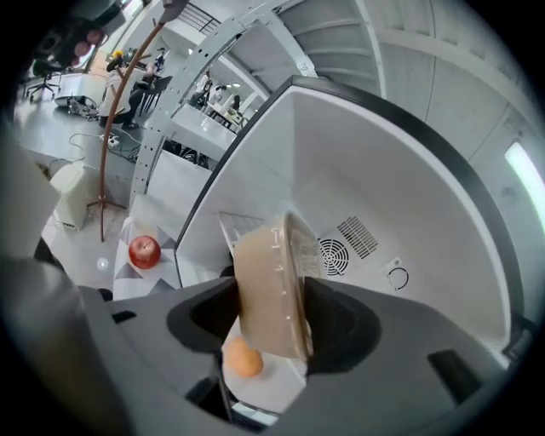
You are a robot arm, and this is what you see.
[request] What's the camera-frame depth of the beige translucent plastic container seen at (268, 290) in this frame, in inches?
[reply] 2.9 in
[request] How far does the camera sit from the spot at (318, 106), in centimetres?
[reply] 11.8 cm
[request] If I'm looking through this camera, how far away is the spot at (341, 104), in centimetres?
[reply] 9.0 cm
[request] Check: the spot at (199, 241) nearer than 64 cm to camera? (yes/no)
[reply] yes
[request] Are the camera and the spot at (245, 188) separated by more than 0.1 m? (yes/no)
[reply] yes
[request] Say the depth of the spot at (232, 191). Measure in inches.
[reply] 8.7 in
